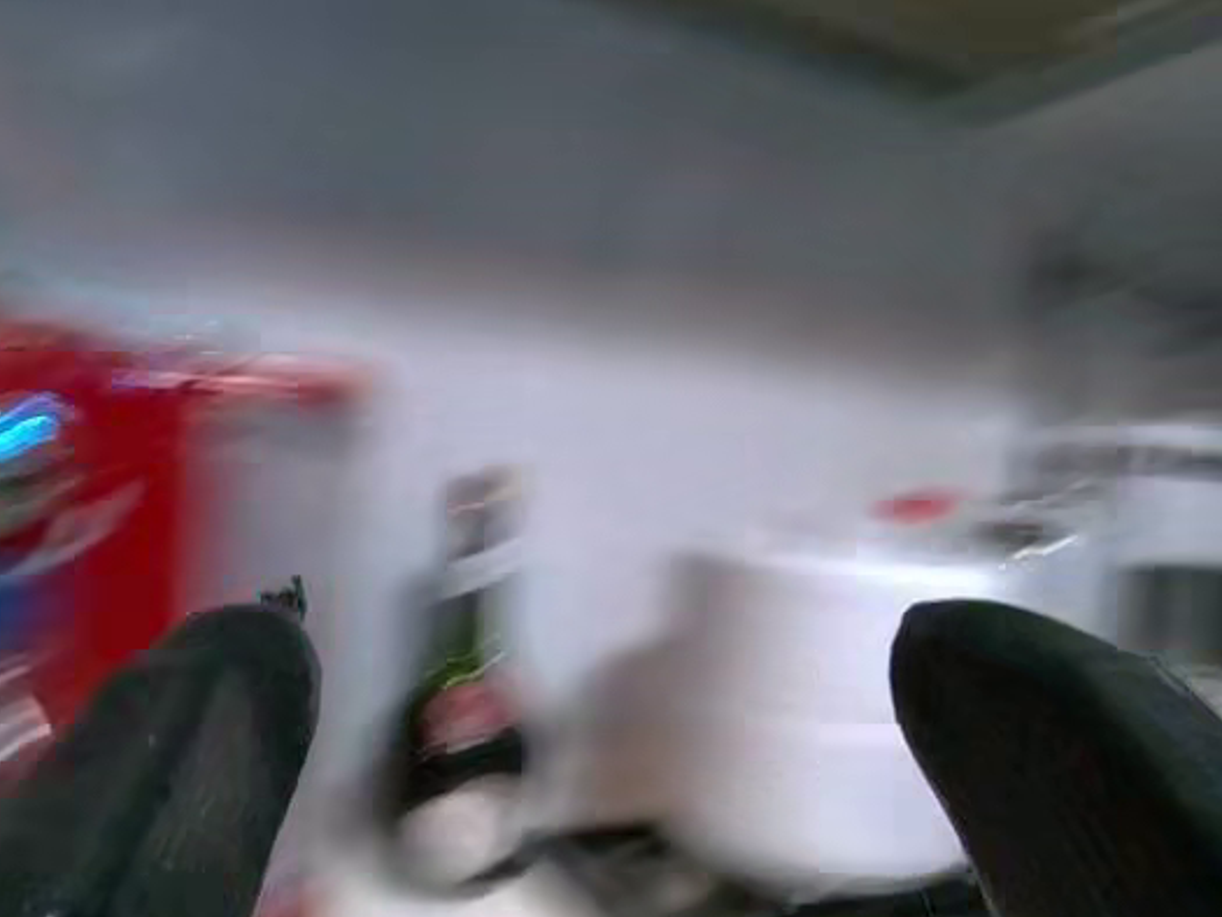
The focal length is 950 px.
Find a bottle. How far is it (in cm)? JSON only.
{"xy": [457, 811], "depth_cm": 52.1}
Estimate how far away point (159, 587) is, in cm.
34.8
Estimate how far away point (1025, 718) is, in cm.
7.8
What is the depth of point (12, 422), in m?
0.317
